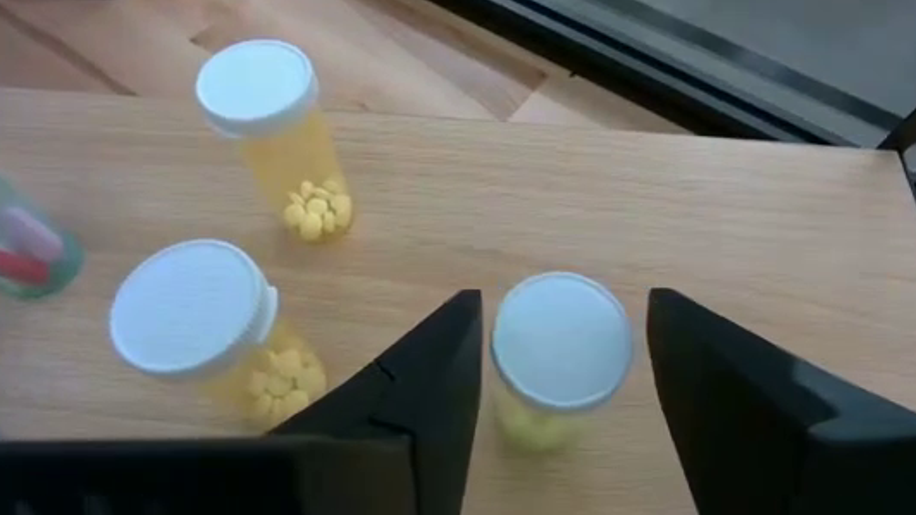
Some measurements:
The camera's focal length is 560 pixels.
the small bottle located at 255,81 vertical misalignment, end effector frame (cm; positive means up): +4
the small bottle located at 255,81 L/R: left
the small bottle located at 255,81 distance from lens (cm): 13
